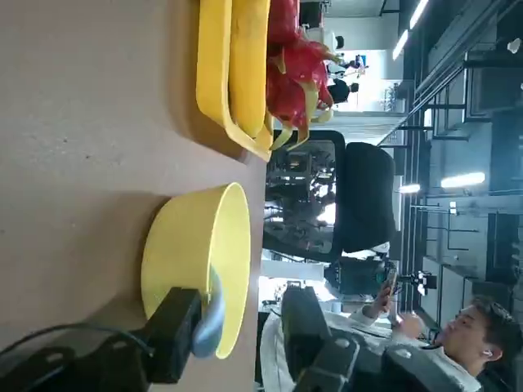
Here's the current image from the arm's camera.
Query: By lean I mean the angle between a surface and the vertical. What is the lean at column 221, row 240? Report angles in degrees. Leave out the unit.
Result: 28
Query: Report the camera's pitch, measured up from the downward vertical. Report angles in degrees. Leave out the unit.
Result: 80
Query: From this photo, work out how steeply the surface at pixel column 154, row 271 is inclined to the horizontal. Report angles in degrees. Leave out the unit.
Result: 74
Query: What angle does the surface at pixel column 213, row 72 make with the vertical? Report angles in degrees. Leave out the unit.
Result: 31
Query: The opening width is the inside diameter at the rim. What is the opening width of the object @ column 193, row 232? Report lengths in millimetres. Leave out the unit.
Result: 113
